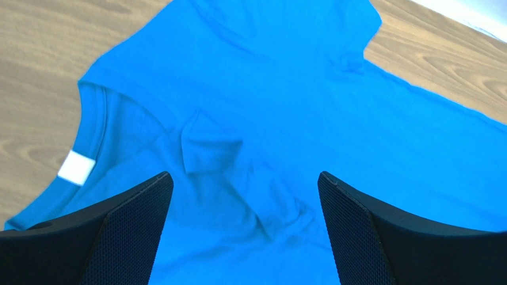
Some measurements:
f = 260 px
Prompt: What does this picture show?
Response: A rumpled bright blue cloth, which looks like a garment with a small white label, lies on a wood-grain surface, with two dark gripper fingers at the bottom of the view.

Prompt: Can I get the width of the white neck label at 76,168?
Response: 2.6 centimeters.

